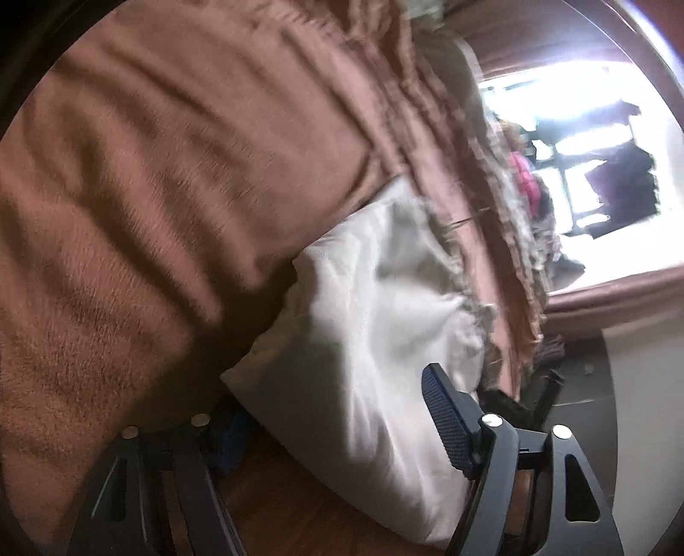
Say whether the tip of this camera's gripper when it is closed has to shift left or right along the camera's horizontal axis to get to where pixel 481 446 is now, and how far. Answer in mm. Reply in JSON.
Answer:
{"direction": "right", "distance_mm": 46}

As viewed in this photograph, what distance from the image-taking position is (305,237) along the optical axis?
16.0 centimetres

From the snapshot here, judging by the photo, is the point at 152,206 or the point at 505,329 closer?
the point at 152,206

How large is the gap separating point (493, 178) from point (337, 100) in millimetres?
866

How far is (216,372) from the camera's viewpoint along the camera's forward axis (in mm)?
102

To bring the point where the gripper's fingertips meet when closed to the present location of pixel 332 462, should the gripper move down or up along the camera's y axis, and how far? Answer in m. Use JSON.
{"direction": "down", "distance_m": 0.036}

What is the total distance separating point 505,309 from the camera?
0.761 meters

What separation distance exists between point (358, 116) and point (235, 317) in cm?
27.4

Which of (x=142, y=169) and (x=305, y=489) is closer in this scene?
(x=142, y=169)

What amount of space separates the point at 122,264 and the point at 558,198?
2.627 m

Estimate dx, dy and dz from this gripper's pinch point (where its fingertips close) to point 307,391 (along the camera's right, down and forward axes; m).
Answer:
(-0.013, 0.001, -0.037)

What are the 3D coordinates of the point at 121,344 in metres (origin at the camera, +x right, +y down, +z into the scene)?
(-0.084, 0.018, 0.072)

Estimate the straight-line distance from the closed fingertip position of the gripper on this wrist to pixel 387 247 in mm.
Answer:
99

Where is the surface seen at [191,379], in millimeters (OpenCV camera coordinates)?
(-63, 34, 93)

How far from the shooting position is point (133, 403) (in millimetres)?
71

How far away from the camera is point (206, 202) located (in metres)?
0.111

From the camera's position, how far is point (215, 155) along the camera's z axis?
116mm

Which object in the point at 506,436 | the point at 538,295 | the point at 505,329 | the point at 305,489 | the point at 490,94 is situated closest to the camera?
the point at 506,436

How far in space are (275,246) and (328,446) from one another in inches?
4.14

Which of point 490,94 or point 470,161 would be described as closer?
point 470,161

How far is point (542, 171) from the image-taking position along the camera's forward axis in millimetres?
1547

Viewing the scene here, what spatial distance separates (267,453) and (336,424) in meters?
0.048

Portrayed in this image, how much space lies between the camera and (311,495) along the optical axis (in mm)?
119

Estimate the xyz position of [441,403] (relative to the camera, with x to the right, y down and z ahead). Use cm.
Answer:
(4.0, 4.4, 9.6)

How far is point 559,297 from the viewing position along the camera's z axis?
137.9 centimetres

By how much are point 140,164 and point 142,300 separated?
6.5cm

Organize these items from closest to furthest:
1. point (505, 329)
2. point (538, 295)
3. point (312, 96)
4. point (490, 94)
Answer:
point (312, 96) < point (505, 329) < point (538, 295) < point (490, 94)
